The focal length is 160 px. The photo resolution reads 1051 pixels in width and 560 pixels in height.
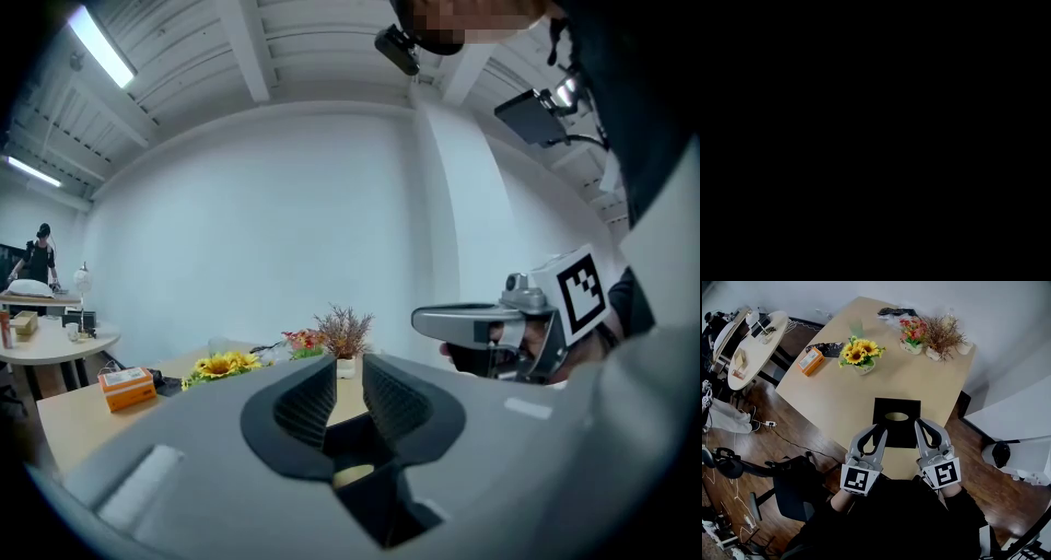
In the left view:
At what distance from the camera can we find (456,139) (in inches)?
33.37

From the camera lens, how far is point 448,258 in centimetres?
81.7

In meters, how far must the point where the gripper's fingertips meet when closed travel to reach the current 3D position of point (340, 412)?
0.419

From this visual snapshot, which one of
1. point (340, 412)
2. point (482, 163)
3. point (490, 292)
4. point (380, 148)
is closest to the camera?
point (340, 412)

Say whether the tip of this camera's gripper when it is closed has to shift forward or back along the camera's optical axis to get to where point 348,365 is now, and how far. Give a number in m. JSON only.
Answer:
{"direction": "forward", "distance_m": 0.463}

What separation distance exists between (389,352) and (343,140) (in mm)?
1544

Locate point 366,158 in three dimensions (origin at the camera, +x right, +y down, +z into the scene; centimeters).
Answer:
(12.2, -88.1, 105.8)

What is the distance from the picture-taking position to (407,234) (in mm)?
1000

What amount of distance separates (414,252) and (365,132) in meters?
1.075

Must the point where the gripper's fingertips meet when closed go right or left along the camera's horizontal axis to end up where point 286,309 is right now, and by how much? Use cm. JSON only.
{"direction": "left", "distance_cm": 37.3}

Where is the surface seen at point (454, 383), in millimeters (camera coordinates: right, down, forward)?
(51, 52, 64)

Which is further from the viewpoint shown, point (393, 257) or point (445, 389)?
point (393, 257)

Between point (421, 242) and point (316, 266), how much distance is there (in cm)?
67.9

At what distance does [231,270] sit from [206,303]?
29.6 centimetres

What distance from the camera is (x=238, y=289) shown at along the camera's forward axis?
0.910 metres

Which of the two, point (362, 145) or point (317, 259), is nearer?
point (317, 259)

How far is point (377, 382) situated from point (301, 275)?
35.20 inches

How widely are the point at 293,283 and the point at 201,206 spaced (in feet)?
3.320

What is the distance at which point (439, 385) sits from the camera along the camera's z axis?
0.065 metres

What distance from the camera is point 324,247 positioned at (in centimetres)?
95.8

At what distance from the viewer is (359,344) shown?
0.608 m

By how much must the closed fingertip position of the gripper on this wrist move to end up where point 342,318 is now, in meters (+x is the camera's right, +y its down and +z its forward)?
(-0.032, 0.098, 0.478)

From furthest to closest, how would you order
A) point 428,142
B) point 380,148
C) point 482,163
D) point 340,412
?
1. point 380,148
2. point 428,142
3. point 482,163
4. point 340,412

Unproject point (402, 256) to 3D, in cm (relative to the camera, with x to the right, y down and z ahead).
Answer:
(32.2, -12.7, 97.8)

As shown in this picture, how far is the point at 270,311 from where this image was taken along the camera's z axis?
0.903m

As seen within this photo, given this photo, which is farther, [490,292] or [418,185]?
[418,185]

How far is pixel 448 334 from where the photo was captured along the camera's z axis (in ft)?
0.402
